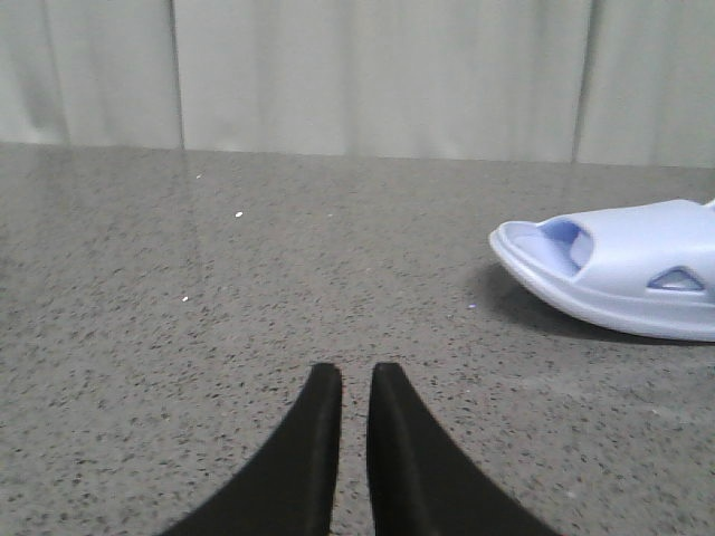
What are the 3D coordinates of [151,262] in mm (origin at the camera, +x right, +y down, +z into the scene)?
(-133, 11, 355)

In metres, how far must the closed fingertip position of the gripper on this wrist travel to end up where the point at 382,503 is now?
0.028

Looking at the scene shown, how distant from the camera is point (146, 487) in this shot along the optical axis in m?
0.196

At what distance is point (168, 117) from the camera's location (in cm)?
59.6

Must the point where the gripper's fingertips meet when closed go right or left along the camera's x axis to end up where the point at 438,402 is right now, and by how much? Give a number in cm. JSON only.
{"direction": "right", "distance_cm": 3.6}

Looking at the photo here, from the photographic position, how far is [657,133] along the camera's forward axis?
633mm

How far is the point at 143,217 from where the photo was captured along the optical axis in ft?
1.393

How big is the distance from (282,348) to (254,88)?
0.383 metres

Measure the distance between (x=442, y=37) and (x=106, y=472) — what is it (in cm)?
51.5

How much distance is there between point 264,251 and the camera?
1.243 ft

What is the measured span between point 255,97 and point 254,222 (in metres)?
0.215

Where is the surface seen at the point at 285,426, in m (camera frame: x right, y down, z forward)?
(-0.011, 0.028, 0.086)

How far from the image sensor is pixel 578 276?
28.6 cm

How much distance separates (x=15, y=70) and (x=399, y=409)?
63.8 cm

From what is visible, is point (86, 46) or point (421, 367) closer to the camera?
point (421, 367)

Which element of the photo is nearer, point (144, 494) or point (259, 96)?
point (144, 494)

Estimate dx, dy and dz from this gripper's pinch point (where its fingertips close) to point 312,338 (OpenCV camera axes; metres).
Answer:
(-0.023, 0.015, 0.168)

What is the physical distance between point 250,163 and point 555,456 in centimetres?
43.5

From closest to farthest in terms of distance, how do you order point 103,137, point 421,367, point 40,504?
point 40,504, point 421,367, point 103,137

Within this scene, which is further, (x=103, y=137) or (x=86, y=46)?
(x=103, y=137)

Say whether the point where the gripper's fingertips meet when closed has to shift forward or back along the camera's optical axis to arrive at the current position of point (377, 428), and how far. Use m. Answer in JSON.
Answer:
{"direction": "back", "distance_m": 0.019}

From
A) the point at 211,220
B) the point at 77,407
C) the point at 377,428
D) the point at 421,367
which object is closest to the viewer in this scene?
the point at 377,428

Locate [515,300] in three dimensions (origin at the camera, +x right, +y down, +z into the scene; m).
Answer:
(0.094, 0.033, 0.331)

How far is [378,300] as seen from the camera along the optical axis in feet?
1.062

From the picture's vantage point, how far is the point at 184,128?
602 mm

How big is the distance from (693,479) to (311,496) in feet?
0.673

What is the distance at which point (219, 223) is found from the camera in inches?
16.56
